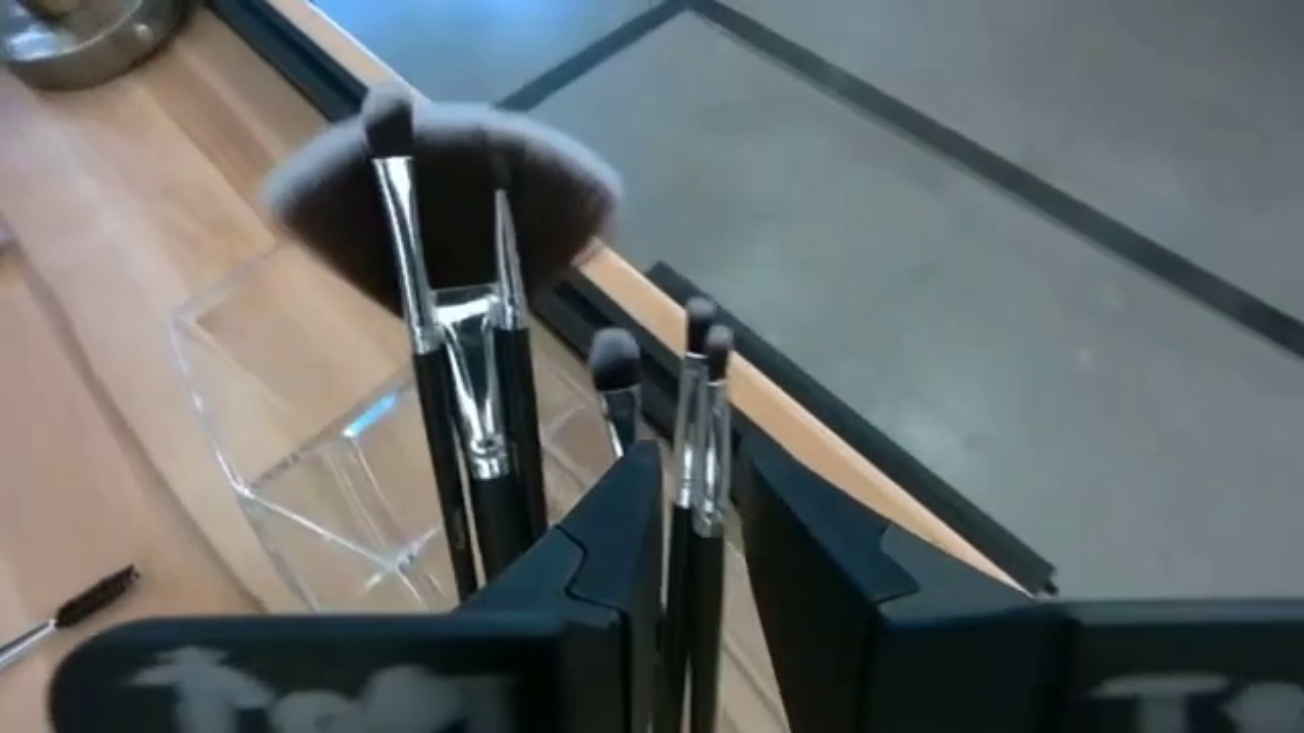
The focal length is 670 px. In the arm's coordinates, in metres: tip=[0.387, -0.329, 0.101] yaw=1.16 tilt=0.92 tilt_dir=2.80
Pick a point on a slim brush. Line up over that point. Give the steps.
Slim brush: at (699, 440)
Going straight down, the gripper lands at: (712, 493)
Error right in the picture ≈ -0.001 m
Error up in the picture ≈ 0.007 m
Picture right, in the arm's axes = (cos(yaw), sin(yaw)) = (cos(1.16), sin(1.16)) = (0.399, 0.917)
Picture up, in the arm's axes = (-sin(yaw), cos(yaw)) = (-0.917, 0.399)
Move = error right × picture right + error up × picture up = -0.001 × (0.399, 0.917) + 0.007 × (-0.917, 0.399) = (-0.007, 0.002) m
Target = tip + move = (0.387, -0.329) + (-0.007, 0.002) = (0.380, -0.327) m
Length of the move = √((-0.007)² + 0.002²) = 0.007 m
Lined up before the move (within 0.02 m)? 0.007 < 0.02, so yes
